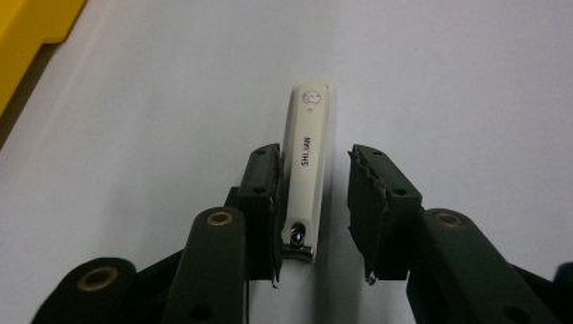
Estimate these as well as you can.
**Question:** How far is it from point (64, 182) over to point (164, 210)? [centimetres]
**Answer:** ~4.4 cm

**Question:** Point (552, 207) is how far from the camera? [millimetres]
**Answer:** ~108 mm

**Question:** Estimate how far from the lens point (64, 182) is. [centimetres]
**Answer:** ~12.1 cm

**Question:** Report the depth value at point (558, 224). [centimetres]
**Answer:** ~10.6 cm

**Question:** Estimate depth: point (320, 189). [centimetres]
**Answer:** ~10.0 cm

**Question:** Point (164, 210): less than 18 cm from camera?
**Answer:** yep

